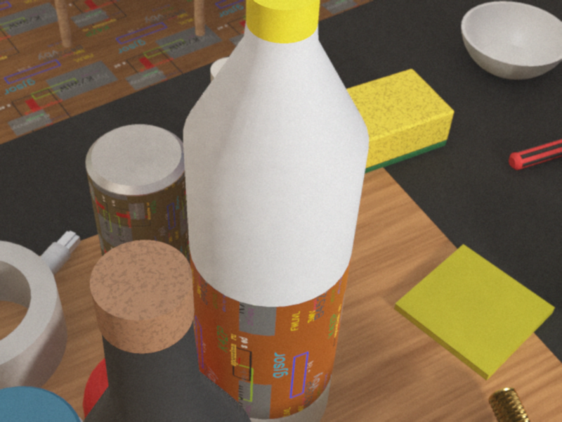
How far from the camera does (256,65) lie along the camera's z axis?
34.7 centimetres

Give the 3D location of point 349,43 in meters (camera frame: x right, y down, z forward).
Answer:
(0.069, -0.169, 0.838)

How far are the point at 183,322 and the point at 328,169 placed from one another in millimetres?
138

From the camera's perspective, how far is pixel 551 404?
0.566m

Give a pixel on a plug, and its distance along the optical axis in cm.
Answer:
(60, 251), 62.1 cm

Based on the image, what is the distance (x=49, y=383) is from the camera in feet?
1.840

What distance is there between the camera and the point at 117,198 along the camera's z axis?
0.524 meters

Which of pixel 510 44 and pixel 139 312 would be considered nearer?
pixel 139 312

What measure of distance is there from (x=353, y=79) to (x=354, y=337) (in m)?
0.296

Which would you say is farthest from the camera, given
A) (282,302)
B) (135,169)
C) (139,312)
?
(135,169)

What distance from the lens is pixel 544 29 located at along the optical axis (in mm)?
828

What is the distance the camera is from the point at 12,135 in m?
2.104

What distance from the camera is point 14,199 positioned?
2.211ft

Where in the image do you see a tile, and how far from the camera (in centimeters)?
[474, 311], 60.8 centimeters

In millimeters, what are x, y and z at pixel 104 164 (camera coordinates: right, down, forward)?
(-113, -29, 532)

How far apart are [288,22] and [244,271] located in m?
0.129

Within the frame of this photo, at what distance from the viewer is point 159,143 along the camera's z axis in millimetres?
548

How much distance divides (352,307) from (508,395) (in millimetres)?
131

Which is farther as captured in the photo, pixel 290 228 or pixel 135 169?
pixel 135 169
